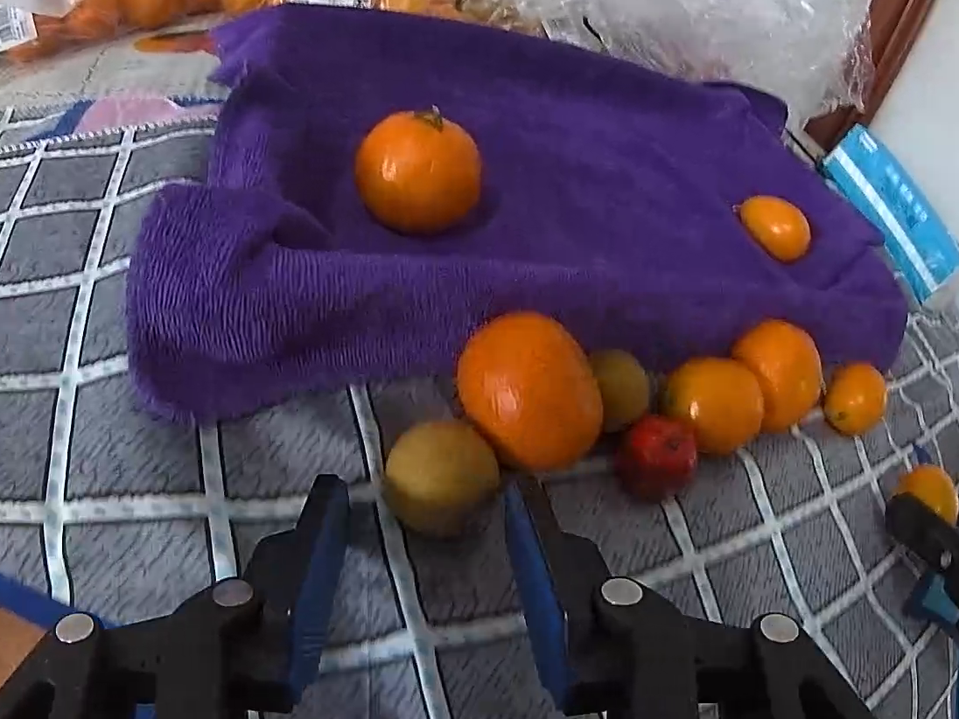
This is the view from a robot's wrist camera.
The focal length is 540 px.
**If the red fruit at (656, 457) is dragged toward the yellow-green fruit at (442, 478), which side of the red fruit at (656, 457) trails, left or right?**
right

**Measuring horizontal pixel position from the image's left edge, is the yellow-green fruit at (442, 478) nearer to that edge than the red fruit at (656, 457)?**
yes

